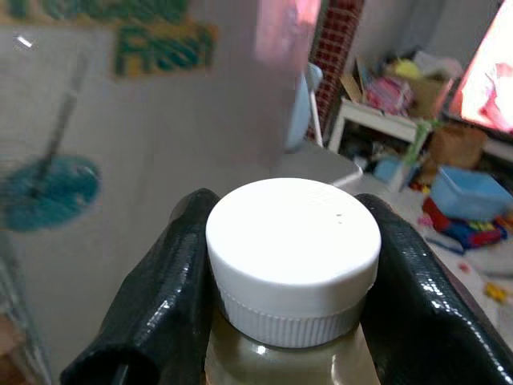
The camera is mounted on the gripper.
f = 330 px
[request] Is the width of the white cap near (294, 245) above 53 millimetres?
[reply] no
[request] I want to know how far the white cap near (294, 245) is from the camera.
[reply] Depth: 61 millimetres.
